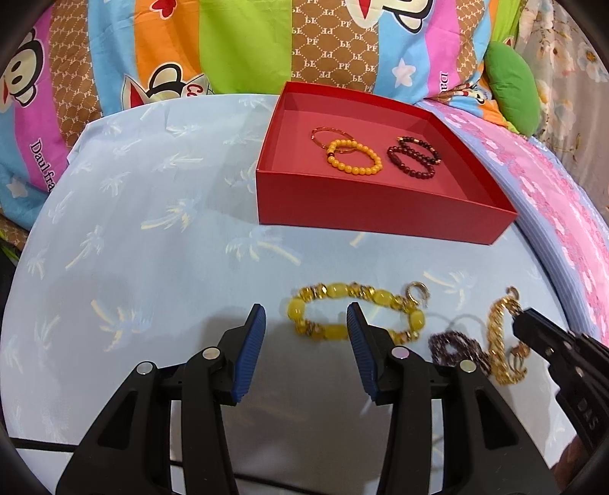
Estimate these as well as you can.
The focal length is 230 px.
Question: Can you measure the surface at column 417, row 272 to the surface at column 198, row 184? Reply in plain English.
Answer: About 0.205 metres.

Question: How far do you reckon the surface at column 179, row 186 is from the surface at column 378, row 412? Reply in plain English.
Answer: Roughly 0.239 metres in a straight line.

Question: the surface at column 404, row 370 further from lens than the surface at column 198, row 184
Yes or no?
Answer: no

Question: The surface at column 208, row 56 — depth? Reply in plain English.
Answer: About 0.243 metres from the camera.

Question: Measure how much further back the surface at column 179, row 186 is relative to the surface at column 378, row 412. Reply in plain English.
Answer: Just about 0.090 metres.

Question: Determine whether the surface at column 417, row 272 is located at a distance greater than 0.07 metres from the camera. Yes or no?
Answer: yes

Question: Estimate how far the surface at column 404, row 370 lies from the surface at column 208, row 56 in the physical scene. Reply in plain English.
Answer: Roughly 0.416 metres.

